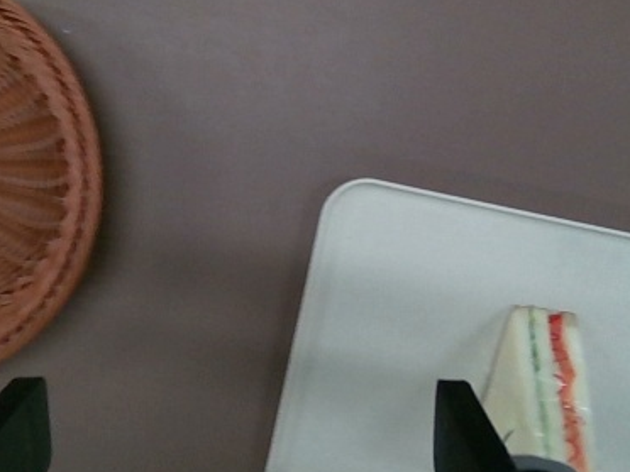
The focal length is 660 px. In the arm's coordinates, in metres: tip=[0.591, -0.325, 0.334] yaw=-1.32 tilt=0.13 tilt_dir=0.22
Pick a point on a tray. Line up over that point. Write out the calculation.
Tray: pixel (427, 323)
Where the gripper would land: (276, 232)
Offset right in the picture ≈ 0.114 m
Offset up in the picture ≈ -0.071 m
Picture right, in the arm's axes = (cos(yaw), sin(yaw)) = (cos(-1.32), sin(-1.32)) = (0.248, -0.969)
Picture up, in the arm's axes = (-sin(yaw), cos(yaw)) = (0.969, 0.248)
Move = offset right × picture right + offset up × picture up = 0.114 × (0.248, -0.969) + (-0.071) × (0.969, 0.248) = (-0.041, -0.128) m
New position = tip + move = (0.591, -0.325) + (-0.041, -0.128) = (0.550, -0.453) m
Length of the move = √((-0.041)² + (-0.128)²) = 0.134 m
Already lined up (within 0.02 m)? 0.134 ≥ 0.02, so no
